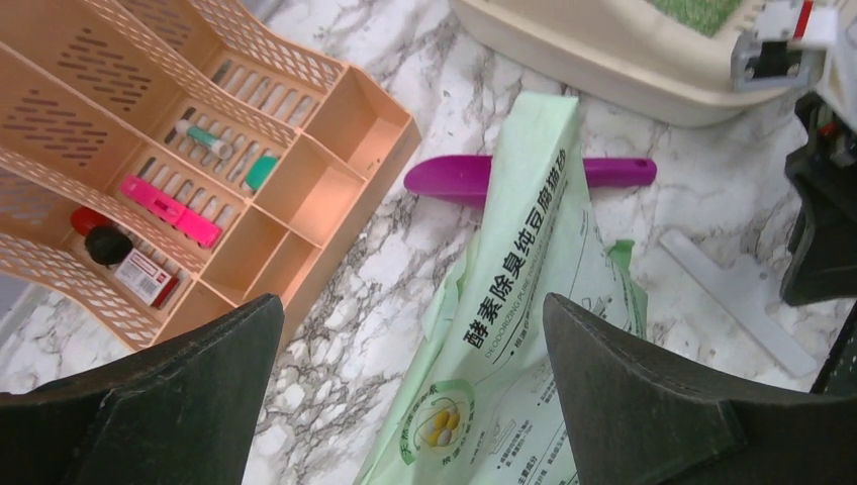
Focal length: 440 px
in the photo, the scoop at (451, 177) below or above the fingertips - Above.
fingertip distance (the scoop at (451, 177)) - 11.2 inches.
